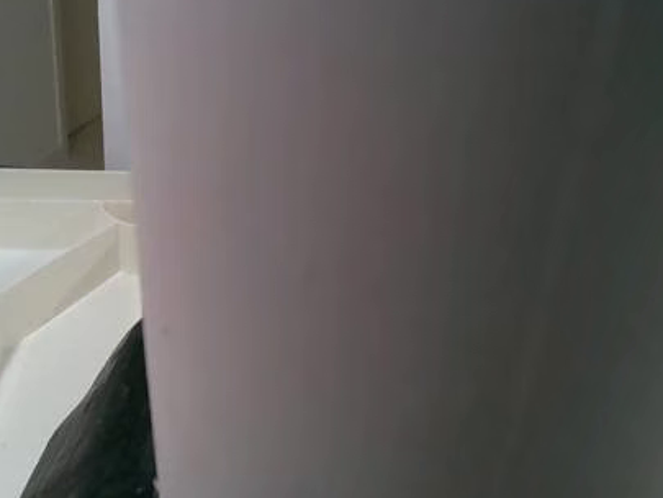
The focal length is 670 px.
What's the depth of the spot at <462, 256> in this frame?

The depth is 0.050 meters.

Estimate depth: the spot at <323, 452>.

It's roughly 0.058 meters from the lens.

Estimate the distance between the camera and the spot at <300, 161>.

Looks like 0.049 meters.

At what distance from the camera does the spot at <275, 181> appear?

0.051 meters, roughly.

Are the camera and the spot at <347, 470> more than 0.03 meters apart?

Yes.

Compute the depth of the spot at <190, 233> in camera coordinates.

It's roughly 0.057 meters from the lens.

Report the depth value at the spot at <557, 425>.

I'd say 0.057 meters.

